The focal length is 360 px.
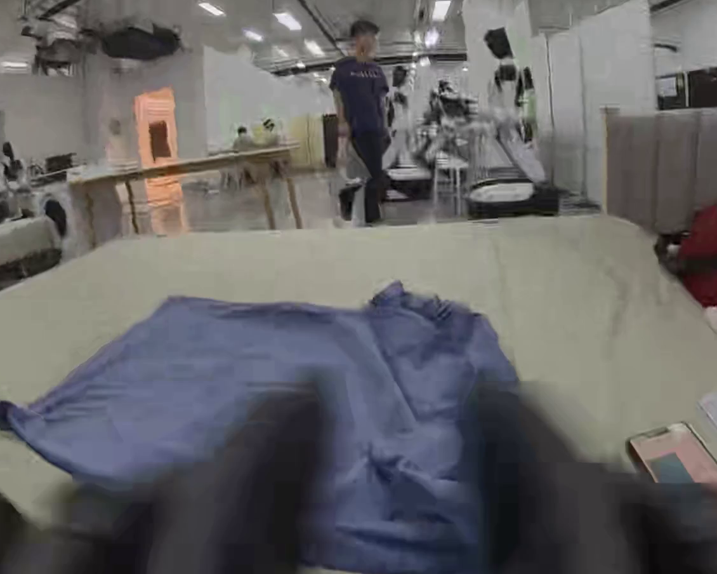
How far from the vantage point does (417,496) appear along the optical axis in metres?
0.281

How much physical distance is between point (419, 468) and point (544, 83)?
460.8 centimetres

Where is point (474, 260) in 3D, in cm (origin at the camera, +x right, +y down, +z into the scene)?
(27.1, -5.7, 81.0)

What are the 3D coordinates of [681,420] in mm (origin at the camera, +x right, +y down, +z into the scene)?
(334, 166, 269)

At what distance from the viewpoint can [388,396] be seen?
0.418 meters

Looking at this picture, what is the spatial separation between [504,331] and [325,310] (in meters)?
0.292

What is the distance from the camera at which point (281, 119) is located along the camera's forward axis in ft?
25.271

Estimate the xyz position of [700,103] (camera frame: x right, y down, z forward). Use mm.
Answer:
(3718, -1811, 2313)

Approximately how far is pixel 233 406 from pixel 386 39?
9287 mm

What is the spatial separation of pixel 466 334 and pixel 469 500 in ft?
0.868

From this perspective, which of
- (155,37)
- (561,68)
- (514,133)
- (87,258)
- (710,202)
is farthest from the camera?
(155,37)

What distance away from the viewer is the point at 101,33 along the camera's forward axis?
4366 mm

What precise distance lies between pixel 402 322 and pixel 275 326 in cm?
21.5

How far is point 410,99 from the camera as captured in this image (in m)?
3.535

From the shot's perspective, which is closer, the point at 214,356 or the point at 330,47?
the point at 214,356

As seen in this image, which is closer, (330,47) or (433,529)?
(433,529)

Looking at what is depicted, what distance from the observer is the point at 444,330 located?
1.683 feet

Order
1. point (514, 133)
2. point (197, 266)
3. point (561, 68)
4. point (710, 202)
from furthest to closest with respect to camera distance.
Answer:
point (561, 68)
point (514, 133)
point (197, 266)
point (710, 202)

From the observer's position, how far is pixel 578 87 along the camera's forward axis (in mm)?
2587

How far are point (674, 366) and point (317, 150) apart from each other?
8297mm

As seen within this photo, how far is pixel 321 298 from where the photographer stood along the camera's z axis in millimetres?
703

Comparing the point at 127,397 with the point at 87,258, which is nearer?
the point at 127,397

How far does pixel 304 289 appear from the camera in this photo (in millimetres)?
754
